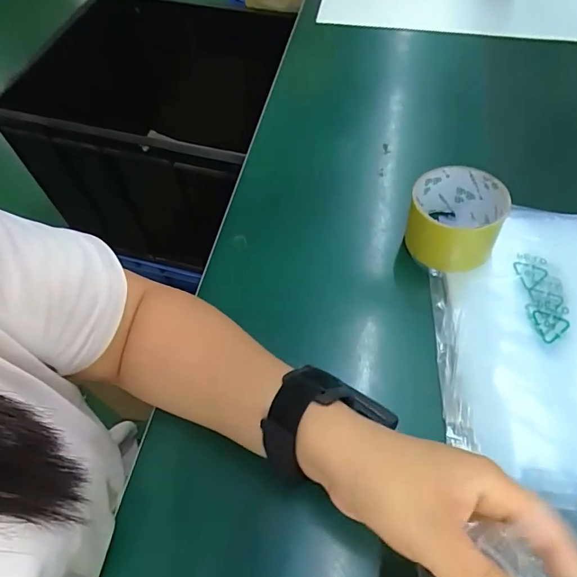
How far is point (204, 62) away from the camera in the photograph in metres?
1.039

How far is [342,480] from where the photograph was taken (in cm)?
21.8

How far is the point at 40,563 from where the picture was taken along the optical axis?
19.9 centimetres

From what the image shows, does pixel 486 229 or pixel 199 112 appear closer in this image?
pixel 486 229

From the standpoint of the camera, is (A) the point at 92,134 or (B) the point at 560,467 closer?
(B) the point at 560,467

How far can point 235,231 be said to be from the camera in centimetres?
93.7

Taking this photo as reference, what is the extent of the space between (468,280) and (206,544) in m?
0.320

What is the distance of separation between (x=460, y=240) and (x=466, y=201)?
86mm

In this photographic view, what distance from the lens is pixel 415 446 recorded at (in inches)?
8.59

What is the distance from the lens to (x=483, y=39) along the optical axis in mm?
610

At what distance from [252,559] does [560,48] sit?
2.340ft

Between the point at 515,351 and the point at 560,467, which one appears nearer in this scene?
the point at 560,467

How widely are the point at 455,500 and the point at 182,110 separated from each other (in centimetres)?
126.3

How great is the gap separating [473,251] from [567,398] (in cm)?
13.4

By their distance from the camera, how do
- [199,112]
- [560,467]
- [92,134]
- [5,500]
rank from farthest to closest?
[199,112] > [92,134] > [560,467] > [5,500]

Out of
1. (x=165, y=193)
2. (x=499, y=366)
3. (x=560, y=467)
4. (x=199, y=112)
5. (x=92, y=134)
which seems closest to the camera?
(x=560, y=467)

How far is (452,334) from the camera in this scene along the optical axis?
36.1 cm

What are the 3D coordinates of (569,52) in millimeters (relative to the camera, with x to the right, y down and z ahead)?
(377, -317, 583)

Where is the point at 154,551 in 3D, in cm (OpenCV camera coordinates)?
(-10.6, 20.8, 34.4)

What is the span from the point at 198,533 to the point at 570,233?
0.431m

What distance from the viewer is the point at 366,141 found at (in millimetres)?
751

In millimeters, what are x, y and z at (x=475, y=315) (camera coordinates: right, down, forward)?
(161, 24, 376)

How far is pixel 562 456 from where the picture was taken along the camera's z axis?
31.9 centimetres
